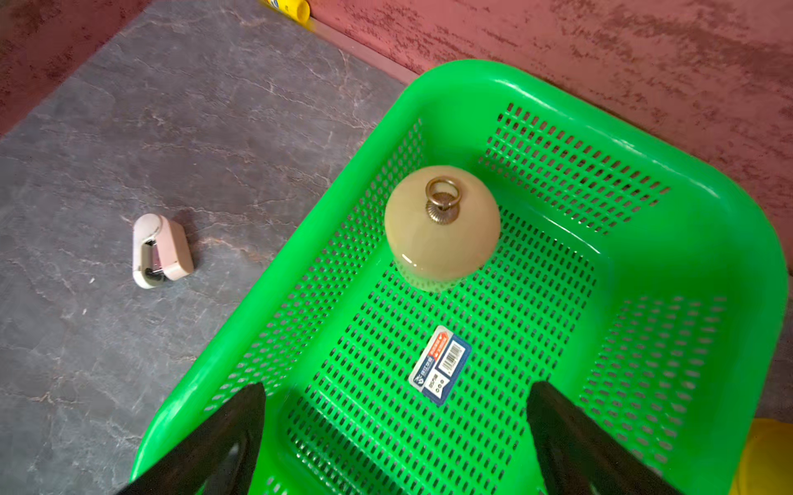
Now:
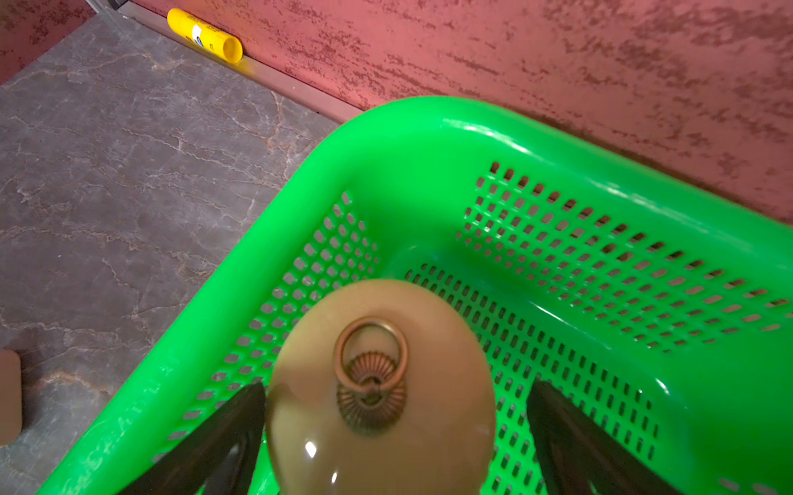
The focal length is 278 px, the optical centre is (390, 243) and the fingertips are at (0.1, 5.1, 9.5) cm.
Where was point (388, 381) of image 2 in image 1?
[451, 202]
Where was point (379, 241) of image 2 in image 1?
[430, 156]
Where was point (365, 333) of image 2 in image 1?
[439, 185]
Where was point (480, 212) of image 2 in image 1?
[498, 139]
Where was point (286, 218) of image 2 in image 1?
[392, 129]
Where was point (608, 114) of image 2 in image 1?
[587, 79]
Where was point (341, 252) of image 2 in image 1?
[411, 158]
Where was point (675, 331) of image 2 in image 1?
[609, 216]
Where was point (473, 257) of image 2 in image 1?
[489, 175]
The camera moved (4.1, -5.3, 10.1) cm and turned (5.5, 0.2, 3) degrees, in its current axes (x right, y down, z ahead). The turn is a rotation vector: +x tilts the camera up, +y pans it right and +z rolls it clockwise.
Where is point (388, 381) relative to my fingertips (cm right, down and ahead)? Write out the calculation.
Match in image 1: (451, 202)
Lens distortion: small, but non-square pixels can throw off triangulation
Depth by eye: about 8.6 cm
Right of the camera: about -0.1 cm
Down from the camera: about 4.0 cm
From the fingertips = (right, down, depth) - fingertips = (-0.1, 4.0, 8.6) - (0.1, 5.1, 9.5) = (-0.2, -1.1, -0.9) cm
Between the fingers? maybe
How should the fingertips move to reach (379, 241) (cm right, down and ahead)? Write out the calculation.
Match in image 1: (430, 156)
Lens distortion: small, but non-square pixels can throw off triangulation
Depth by eye: about 19.2 cm
Right of the camera = (x - centre x) * depth / focal length = (379 - 390) * 19.2 / 278 = -0.8 cm
Down from the camera = (y - centre y) * depth / focal length = (241 - 243) * 19.2 / 278 = -0.1 cm
From the fingertips = (right, down, depth) - fingertips = (-0.8, -0.1, 19.2) - (0.1, 5.1, 9.5) = (-0.9, -5.2, 9.7) cm
Between the fingers? no
